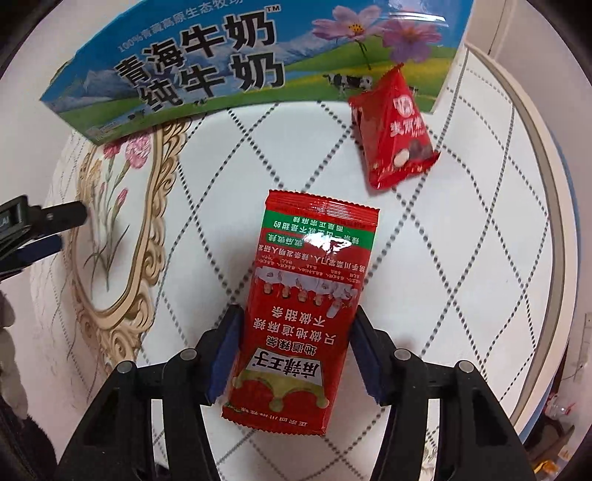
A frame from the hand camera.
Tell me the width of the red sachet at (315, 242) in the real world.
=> Around 4.8 centimeters
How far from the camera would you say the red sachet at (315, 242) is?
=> Around 9.9 centimeters
